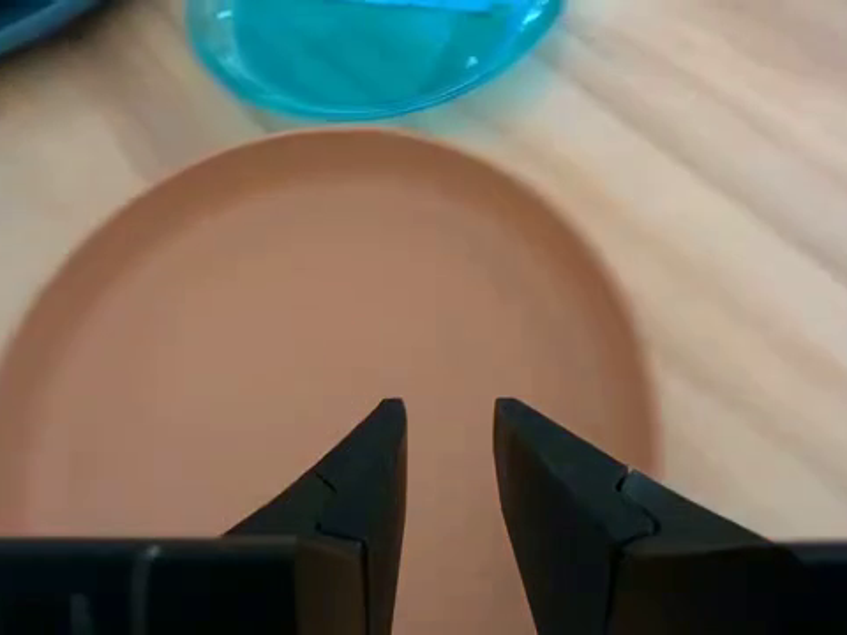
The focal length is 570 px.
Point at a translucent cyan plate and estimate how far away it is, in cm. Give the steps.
Position in the image: (323, 59)
Edges: (203, 59), (514, 59)
Span in the image = 514 - 203 = 311 px
True span ≈ 12.8 cm
Distance = focal length · true span / span in the image = 570 · 12.8 / 311 = 23.5 cm
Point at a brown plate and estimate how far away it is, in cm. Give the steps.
Position in the image: (339, 272)
Edges: (40, 298), (649, 442)
Span in the image = √((649 - 40)² + (442 - 298)²) = 626 px
True span ≈ 19.3 cm
Distance = focal length · true span / span in the image = 570 · 19.3 / 626 = 17.6 cm
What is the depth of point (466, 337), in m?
0.176
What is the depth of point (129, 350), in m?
0.189
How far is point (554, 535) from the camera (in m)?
0.079
